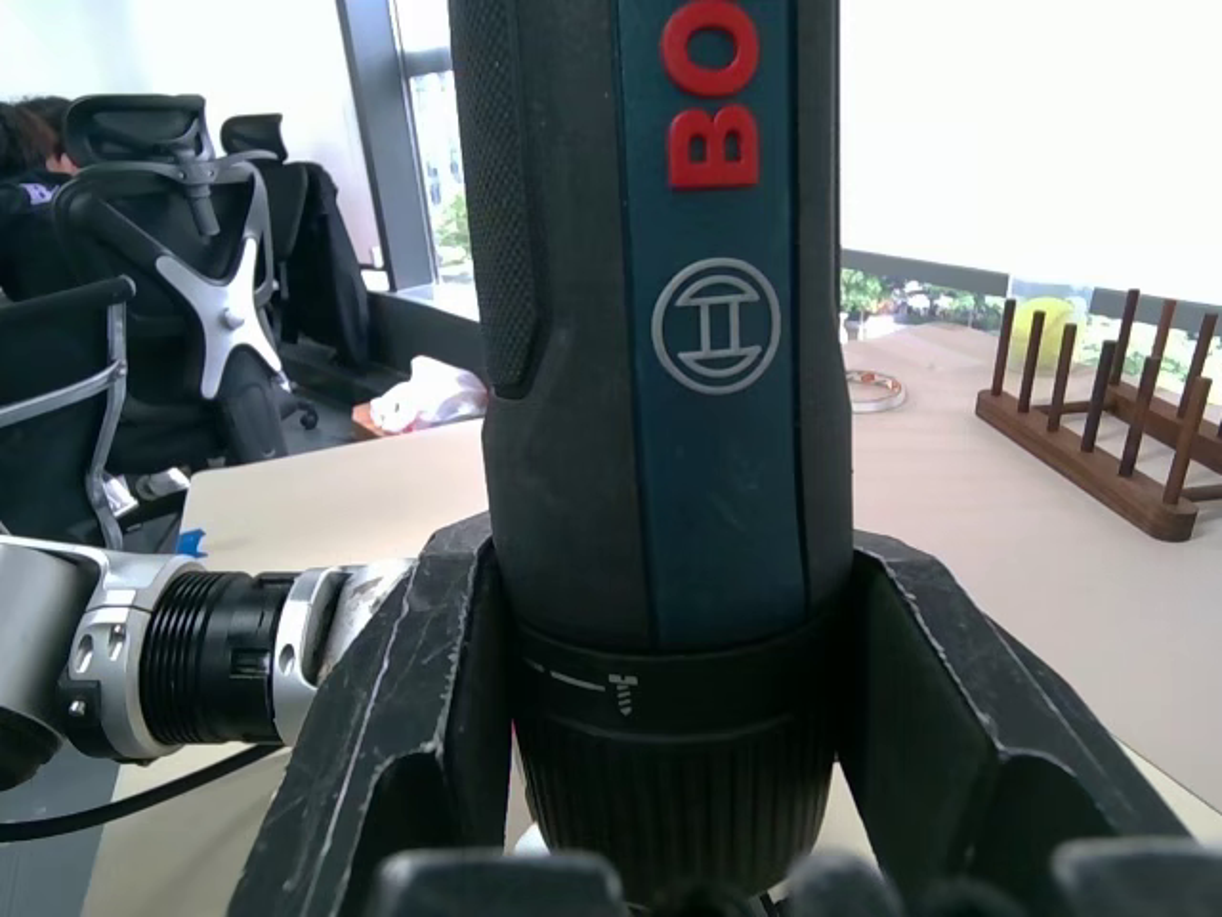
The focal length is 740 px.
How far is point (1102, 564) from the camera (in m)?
0.396
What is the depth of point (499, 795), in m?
0.074
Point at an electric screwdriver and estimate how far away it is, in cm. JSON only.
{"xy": [652, 142], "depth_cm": 6.1}
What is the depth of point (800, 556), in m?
0.071
